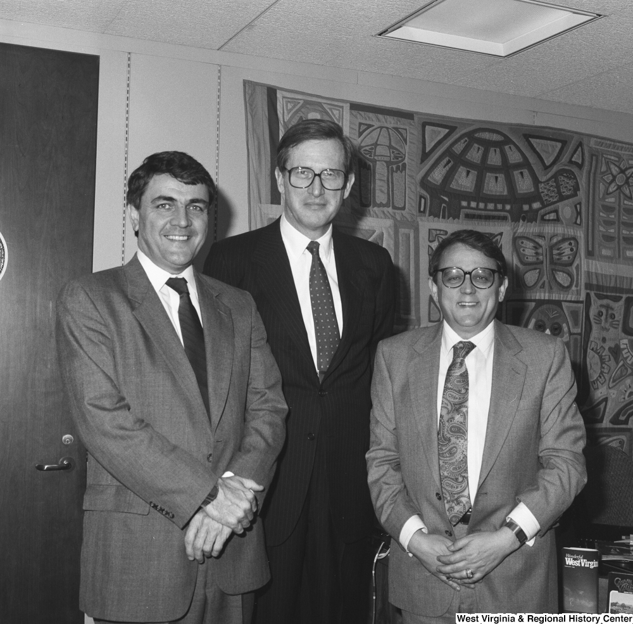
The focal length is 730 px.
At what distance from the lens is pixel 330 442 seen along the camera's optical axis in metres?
2.30

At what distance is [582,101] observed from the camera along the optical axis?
4359 mm

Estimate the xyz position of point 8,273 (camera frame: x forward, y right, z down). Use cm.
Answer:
(312, -131, -16)

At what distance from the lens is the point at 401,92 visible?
13.0ft

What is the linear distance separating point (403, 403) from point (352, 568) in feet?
2.04

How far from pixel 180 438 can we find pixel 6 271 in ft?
5.38

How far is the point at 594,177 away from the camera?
448 centimetres

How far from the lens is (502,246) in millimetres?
4199

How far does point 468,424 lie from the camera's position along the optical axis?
2.05 meters

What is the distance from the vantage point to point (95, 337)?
1882 mm

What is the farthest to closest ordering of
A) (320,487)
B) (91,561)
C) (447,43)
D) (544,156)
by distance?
(544,156) → (447,43) → (320,487) → (91,561)

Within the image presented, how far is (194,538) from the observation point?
1.84 m

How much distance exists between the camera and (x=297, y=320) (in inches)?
92.0

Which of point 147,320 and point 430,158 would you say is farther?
point 430,158

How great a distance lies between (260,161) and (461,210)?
48.1 inches

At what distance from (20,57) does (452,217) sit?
7.56ft

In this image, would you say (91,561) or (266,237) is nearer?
(91,561)

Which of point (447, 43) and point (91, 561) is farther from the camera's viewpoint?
point (447, 43)

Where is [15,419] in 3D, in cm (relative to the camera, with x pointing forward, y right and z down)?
(310, -127, 45)

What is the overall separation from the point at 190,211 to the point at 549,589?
4.78 feet

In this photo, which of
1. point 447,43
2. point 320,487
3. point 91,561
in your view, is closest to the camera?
point 91,561

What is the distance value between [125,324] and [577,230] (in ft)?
10.8

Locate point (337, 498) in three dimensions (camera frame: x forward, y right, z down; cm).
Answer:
(231, 7, 59)
